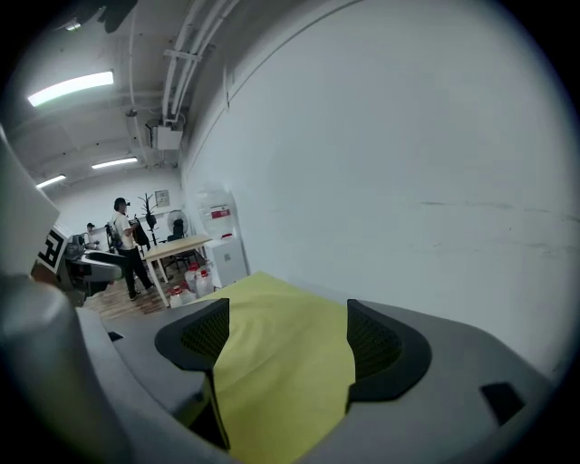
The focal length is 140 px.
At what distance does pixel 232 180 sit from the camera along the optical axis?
3.622 ft

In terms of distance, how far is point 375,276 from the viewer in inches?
18.82

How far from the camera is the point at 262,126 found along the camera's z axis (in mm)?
716

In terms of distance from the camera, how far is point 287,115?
0.580 m

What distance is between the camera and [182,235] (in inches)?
111.07

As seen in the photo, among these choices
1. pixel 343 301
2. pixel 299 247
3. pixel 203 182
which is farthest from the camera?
pixel 203 182

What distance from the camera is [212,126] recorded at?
48.64 inches

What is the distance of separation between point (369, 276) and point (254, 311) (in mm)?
456

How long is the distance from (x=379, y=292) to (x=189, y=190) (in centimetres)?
358.0

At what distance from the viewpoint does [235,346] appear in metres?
0.278

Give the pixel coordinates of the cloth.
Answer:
(282,372)

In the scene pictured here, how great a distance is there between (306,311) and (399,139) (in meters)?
0.625

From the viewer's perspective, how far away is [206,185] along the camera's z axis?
3.456 ft

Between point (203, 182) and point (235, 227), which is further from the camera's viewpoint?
point (203, 182)

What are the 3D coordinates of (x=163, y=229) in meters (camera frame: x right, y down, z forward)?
(-3.937, -0.098, 3.403)

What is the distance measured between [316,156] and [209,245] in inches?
41.66

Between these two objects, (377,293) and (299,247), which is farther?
(299,247)

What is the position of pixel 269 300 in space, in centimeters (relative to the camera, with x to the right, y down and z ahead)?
(-6.9, 23.9, 45.2)
